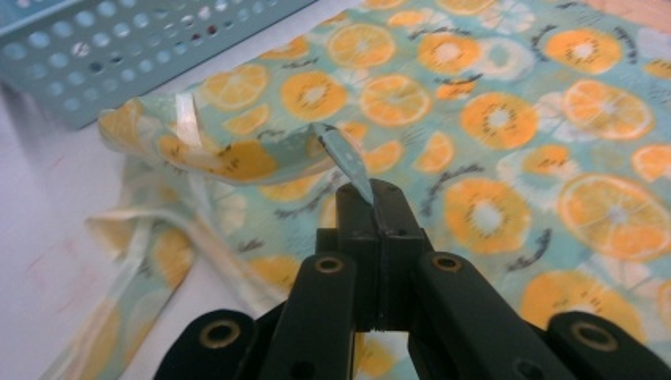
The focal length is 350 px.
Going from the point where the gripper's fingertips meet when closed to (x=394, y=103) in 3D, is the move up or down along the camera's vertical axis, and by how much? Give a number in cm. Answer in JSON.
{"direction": "up", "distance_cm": 6.5}

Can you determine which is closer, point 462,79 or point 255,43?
point 462,79

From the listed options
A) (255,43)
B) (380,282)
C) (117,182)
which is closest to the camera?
(380,282)

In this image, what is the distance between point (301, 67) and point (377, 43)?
0.063 metres

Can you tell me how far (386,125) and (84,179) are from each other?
21.2 cm

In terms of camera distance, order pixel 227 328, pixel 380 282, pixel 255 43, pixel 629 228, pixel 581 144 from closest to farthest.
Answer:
pixel 227 328 < pixel 380 282 < pixel 629 228 < pixel 581 144 < pixel 255 43

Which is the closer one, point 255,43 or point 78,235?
point 78,235

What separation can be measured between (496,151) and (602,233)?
0.069 metres

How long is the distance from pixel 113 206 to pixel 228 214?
90mm

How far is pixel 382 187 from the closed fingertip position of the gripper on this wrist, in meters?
0.013

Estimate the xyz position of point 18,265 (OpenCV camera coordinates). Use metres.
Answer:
(-0.192, 0.046, 0.208)

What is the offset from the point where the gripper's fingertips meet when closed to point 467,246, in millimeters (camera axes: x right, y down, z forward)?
(60, 23, 67)

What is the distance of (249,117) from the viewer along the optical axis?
0.242 metres

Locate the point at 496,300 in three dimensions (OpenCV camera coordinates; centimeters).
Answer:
(2.9, 2.0, 6.1)

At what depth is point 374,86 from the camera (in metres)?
0.246

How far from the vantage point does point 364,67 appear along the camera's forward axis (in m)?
0.257

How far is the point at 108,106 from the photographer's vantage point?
0.877ft

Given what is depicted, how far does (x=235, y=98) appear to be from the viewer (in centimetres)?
25.3

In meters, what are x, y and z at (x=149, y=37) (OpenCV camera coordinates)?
(-0.136, -0.111, 0.250)

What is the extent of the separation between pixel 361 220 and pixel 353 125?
0.149 metres

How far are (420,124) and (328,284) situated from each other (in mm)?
179

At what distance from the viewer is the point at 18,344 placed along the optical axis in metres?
0.182

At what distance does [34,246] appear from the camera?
214 mm

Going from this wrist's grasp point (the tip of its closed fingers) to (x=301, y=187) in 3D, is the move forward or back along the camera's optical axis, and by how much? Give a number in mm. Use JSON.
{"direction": "forward", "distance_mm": 93}

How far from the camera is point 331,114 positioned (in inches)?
9.29

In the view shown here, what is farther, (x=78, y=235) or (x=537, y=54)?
(x=537, y=54)

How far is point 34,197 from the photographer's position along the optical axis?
0.770 ft
